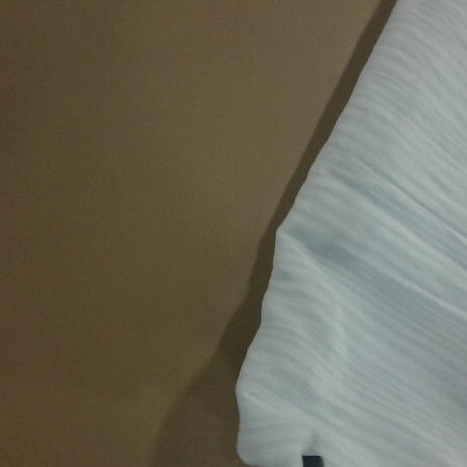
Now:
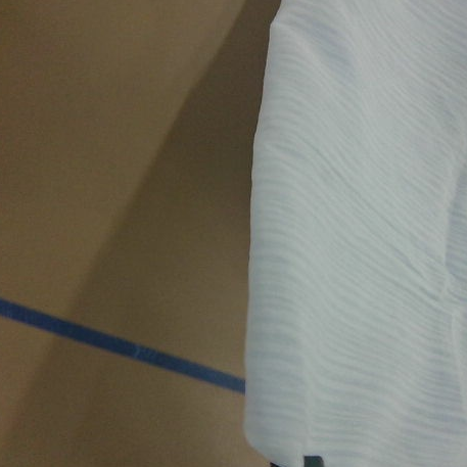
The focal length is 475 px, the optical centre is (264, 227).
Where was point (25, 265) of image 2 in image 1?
out of view
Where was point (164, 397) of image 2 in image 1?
out of view
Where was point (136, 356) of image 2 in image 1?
out of view
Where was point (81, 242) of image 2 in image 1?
out of view
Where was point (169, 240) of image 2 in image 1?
out of view
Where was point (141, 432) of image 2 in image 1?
out of view
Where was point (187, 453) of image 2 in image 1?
out of view
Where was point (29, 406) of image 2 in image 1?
out of view
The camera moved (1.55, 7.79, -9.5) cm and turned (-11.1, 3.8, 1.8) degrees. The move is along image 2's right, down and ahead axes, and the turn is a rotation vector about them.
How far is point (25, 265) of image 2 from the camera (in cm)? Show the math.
In image 1: out of view, so can't triangulate
Depth by eye ~ 27.4 cm
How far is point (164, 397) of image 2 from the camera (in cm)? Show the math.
In image 1: out of view, so can't triangulate
Depth by eye ~ 30.1 cm
